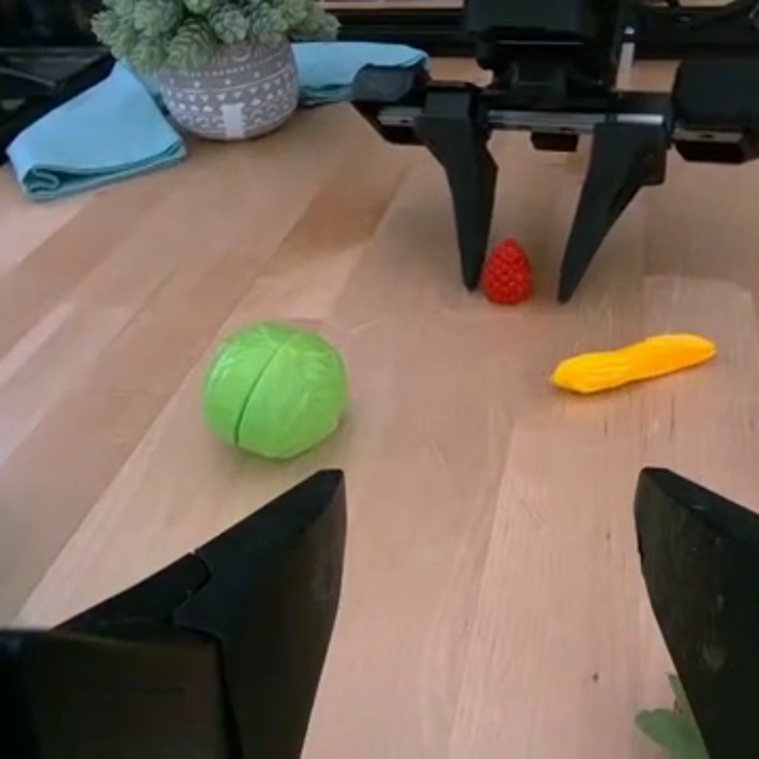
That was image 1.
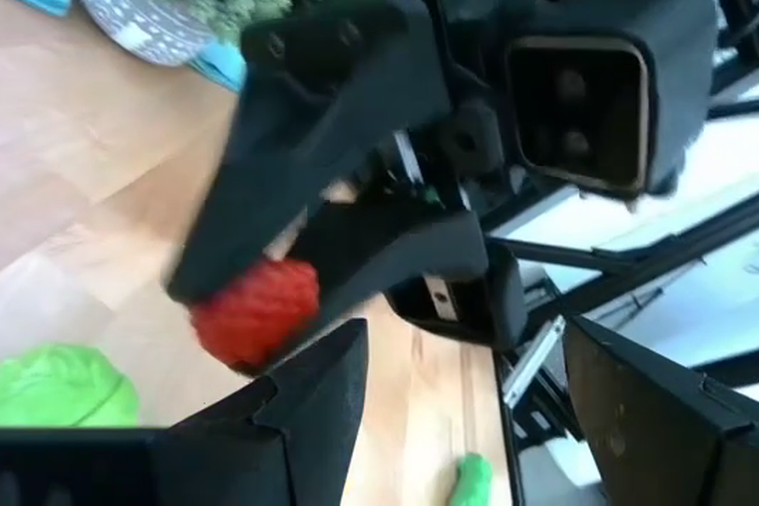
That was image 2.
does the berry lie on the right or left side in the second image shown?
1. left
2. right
1
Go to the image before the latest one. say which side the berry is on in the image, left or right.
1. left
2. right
2
